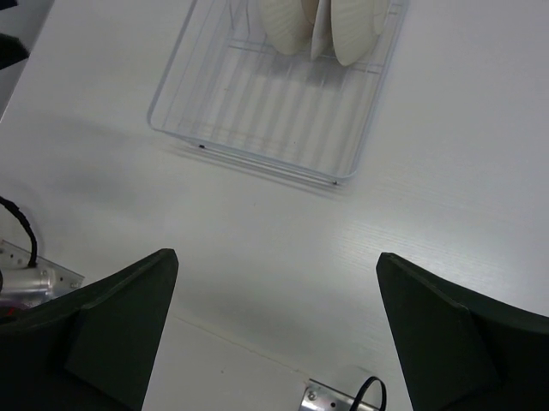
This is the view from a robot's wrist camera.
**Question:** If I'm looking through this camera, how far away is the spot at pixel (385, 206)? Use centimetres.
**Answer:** 49.6

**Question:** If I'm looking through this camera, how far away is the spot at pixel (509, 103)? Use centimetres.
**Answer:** 48.4

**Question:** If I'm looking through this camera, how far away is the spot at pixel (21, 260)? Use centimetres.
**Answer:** 59.7

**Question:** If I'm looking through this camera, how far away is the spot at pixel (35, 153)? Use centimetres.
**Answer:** 65.1

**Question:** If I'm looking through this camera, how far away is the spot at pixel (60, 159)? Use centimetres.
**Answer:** 63.6

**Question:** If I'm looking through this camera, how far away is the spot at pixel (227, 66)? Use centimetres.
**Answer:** 59.1

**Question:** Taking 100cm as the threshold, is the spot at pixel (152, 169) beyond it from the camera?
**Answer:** No.

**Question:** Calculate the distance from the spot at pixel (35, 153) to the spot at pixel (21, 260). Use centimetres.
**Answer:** 20.9

